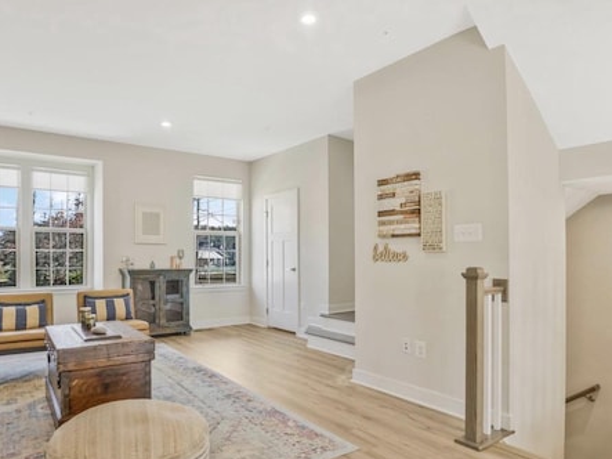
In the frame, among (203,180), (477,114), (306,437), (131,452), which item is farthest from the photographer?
(203,180)

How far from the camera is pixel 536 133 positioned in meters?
3.37

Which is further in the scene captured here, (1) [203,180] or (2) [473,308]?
(1) [203,180]

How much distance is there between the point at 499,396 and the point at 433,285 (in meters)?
0.89

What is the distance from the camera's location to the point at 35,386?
11.8 ft

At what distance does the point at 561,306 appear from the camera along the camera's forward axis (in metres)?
3.73

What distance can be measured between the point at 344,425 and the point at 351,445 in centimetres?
33

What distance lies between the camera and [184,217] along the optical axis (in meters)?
6.75

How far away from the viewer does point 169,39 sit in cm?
332

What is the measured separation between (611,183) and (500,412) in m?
2.14

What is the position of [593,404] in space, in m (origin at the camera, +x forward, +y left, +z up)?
(4.48, -2.94, -1.80)

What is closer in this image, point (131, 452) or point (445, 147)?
point (131, 452)

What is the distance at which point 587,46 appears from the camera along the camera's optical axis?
285 cm

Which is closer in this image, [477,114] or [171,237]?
[477,114]

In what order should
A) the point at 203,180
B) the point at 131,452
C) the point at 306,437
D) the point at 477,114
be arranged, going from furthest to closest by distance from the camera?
the point at 203,180 > the point at 477,114 > the point at 306,437 > the point at 131,452

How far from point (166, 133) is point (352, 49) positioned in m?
3.22

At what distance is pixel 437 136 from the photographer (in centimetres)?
342

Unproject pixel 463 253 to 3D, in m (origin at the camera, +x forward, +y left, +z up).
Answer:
(3.21, -1.15, -0.18)

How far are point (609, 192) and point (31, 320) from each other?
581 cm

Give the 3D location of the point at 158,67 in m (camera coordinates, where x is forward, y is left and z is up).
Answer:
(3.80, 1.31, 1.43)

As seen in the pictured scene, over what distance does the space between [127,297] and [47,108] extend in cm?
232

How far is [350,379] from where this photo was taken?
395 cm

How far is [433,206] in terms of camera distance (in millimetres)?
3399
